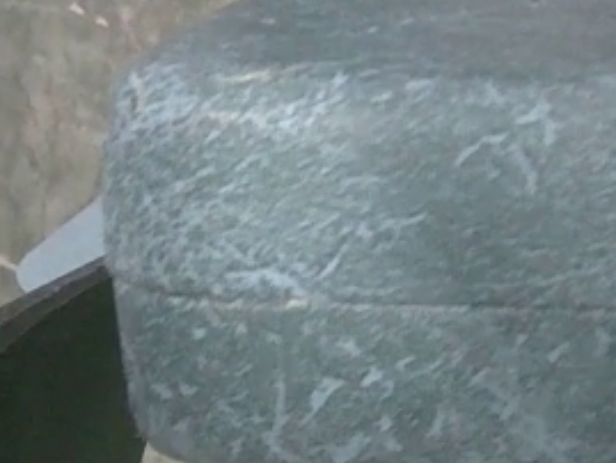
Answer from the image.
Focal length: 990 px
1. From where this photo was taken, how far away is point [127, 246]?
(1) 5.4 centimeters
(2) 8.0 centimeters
2
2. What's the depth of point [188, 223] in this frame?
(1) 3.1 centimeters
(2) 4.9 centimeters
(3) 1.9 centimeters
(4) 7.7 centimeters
4
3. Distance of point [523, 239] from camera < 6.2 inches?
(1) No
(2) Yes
2
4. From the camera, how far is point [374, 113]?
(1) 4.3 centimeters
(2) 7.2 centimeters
2
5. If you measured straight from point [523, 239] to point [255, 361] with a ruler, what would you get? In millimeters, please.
23 millimeters.
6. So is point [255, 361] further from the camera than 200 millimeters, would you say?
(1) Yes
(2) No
2
